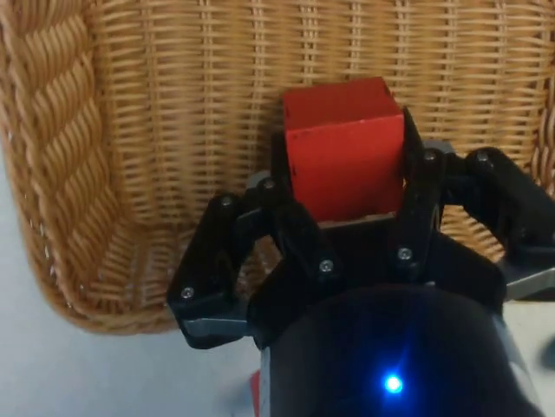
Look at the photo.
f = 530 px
From the camera, how far is point [364, 387]? -> 4.1 inches
farther from camera: point [349, 69] or point [465, 378]? -> Point [349, 69]
Measure how far point [123, 173] and point [209, 370] are from each other. -> 6.2 inches
Guess how far point [5, 282] is from the lens. -> 12.0 inches
closest to cam between point [146, 341] and point [123, 173]? -> Point [123, 173]
Depth to point [209, 370], please. -> 14.2 inches
Can you estimate how far point [146, 341] is from point [349, 69]? -> 8.2 inches
